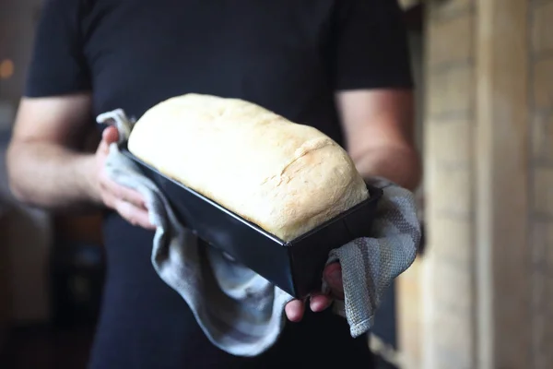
(1) What's the camera's distance to the loaf of bread?
Solution: About 876 mm
(2) Give me the range from the camera to the spot at pixel (173,305).
Solution: About 1061 mm
(3) Could you estimate how far the gray kitchen towel is from the camera?
Solution: About 948 mm
(4) When you look at this picture and think about how far things are from the camera, which would you say is nearer, the spot at pixel (109,219) or the spot at pixel (178,124)?
Solution: The spot at pixel (178,124)
(5) Checking: how far is the metal loaf pan at (260,243) from my camera right now?
Solution: About 810 mm
(6) So how far away from us is the spot at pixel (266,178) in this picture?
Solution: About 851 mm
